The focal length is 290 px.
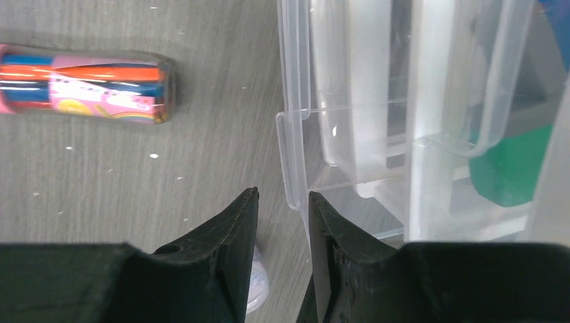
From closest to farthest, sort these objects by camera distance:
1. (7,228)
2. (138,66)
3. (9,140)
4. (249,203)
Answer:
1. (249,203)
2. (138,66)
3. (9,140)
4. (7,228)

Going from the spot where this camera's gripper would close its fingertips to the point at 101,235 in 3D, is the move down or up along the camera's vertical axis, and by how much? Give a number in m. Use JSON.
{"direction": "down", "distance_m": 0.050}

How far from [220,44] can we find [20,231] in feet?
0.758

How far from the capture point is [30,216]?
0.241 m

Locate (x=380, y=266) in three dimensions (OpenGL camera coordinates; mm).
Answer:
(14, -15, -42)

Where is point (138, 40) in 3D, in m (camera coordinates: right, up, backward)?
(-0.109, 0.090, -0.212)

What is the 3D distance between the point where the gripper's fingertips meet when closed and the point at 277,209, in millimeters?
157

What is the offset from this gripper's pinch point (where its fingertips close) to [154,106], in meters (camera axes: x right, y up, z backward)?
(-0.084, 0.054, -0.041)

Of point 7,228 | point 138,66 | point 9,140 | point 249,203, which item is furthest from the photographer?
point 7,228

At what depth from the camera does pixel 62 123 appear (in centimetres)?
22.0

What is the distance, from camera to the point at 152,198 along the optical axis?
263 mm

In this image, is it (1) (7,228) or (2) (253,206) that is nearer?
(2) (253,206)

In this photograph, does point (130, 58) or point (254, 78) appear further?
point (254, 78)

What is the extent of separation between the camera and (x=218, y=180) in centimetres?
27.3

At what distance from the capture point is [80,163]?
0.235m

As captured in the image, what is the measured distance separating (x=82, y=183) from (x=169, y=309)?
0.812 ft

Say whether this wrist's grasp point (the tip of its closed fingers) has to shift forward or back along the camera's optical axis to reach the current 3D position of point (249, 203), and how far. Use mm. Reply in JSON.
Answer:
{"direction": "back", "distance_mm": 31}

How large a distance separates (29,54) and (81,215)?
13.8cm

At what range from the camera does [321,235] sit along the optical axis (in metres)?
0.086

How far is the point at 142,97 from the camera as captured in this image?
18.6 centimetres

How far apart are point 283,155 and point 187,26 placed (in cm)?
13.4

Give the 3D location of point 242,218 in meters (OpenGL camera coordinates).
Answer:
(-0.015, -0.019, -0.101)

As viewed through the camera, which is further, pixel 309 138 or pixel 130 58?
pixel 309 138

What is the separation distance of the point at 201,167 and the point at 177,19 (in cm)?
12.2

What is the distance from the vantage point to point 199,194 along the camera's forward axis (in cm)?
27.4

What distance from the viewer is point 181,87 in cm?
23.3

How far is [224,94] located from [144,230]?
149 mm
